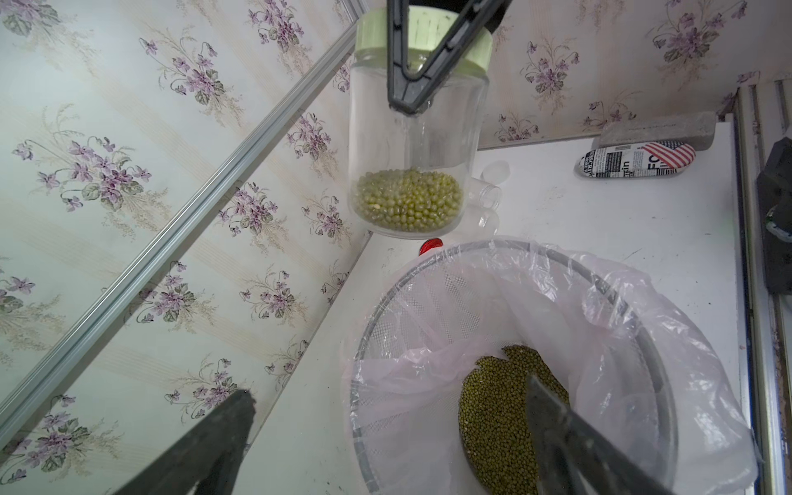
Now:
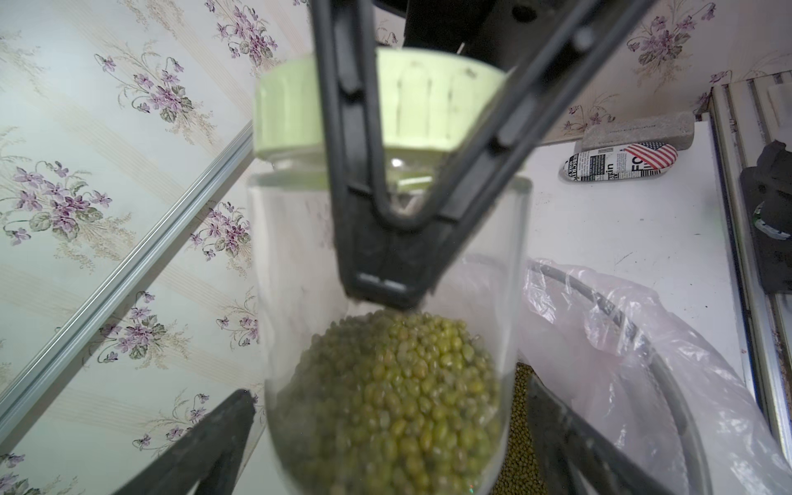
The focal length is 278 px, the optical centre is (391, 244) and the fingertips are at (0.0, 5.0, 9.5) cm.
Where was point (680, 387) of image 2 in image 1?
[660, 355]
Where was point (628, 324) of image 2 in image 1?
[621, 301]
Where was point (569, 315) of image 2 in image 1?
[569, 294]
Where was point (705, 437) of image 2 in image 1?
[677, 394]
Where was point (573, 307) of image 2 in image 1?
[573, 287]
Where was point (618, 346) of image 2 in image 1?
[609, 321]
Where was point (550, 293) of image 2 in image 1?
[553, 274]
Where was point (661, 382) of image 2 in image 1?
[645, 351]
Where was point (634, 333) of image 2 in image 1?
[625, 309]
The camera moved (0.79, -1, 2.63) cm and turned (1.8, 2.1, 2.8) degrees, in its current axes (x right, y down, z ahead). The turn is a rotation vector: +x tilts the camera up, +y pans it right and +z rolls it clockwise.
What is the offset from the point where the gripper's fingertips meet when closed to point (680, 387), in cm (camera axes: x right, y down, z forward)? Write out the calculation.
Match in image 1: (660, 355)
Lens distortion: small
Without the rotation = (660, 355) rotated by (-1.8, -2.1, -2.8) degrees = (649, 348)
Shift in y = 348 − 387 = -39 px
Pixels from centre = 348 − 244 = 104 px
Depth = (focal length × move down − pixels from centre × move ahead) ÷ shift = (278 × (-1) − 104 × 2.63) ÷ (-39) = (-278 − 273.52) ÷ (-39) = -551.52 ÷ (-39) = 14.1 cm
Right of the camera ≈ 14.7 cm
Down from the camera ≈ 6.9 cm
From the fingertips = (right, down, depth) − fingertips = (14.7, 6.9, 14.1) − (0.0, 5.0, 9.5) = (14.7, 1.9, 4.6) cm
Between the fingers? no
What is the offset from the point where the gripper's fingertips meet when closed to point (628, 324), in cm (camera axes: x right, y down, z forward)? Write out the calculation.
Match in image 1: (621, 301)
Lens distortion: small
Without the rotation = (621, 301) rotated by (-1.8, -2.1, -2.8) degrees = (608, 298)
Shift in y = 298 − 324 = -26 px
Pixels from centre = 298 − 244 = 54 px
Depth = (focal length × move down − pixels from centre × move ahead) ÷ shift = (278 × (-1) − 54 × 2.63) ÷ (-26) = (-278 − 142.02) ÷ (-26) = -420.02 ÷ (-26) = 16.2 cm
Right of the camera ≈ 13.9 cm
Down from the camera ≈ 4.4 cm
From the fingertips = (right, down, depth) − fingertips = (13.9, 4.4, 16.2) − (0.0, 5.0, 9.5) = (13.9, -0.6, 6.7) cm
Between the fingers? no
